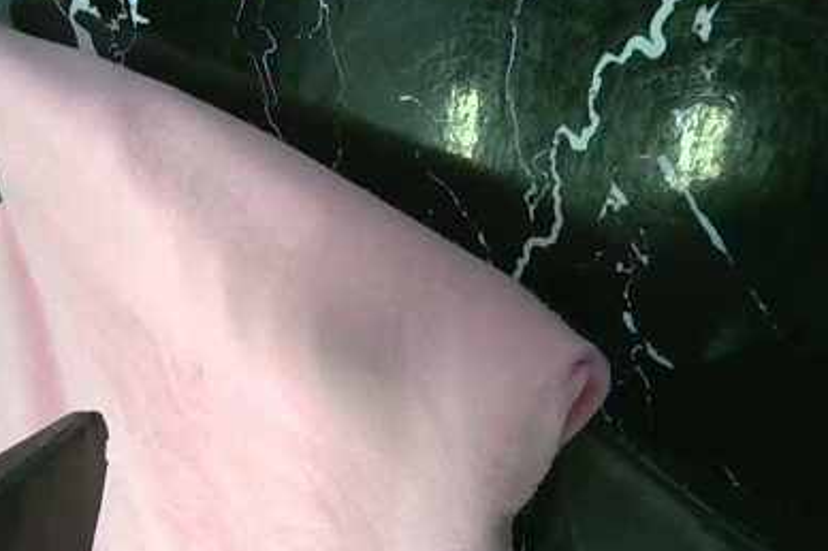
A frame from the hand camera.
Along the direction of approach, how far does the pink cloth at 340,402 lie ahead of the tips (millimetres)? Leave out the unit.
9
